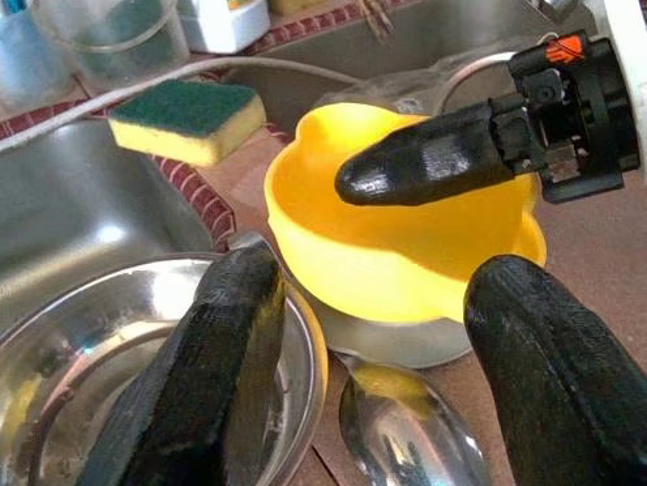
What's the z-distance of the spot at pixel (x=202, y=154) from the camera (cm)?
37.0 cm.
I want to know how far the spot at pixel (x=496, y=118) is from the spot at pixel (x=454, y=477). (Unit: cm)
12.7 cm.
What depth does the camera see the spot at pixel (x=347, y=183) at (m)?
0.211 m.
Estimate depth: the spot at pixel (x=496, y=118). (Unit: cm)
17.8 cm.
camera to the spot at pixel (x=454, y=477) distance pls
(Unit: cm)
18.7 cm.
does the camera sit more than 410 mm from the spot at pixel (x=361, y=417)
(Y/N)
N.
